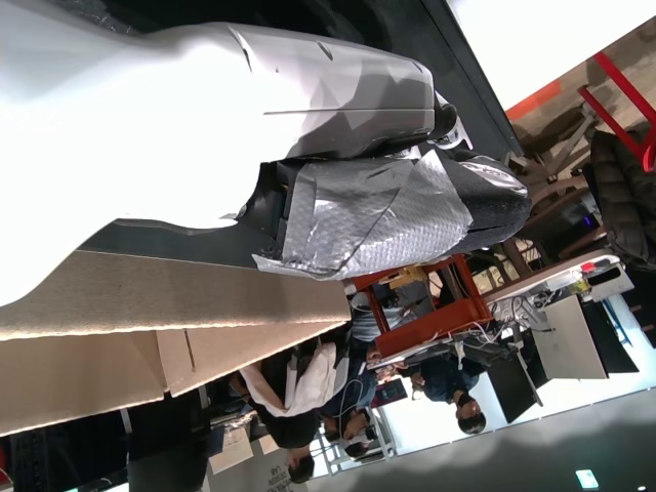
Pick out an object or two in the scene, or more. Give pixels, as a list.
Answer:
- box wall (154,324)

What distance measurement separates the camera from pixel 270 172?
0.09 metres

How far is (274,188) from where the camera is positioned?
0.09 metres
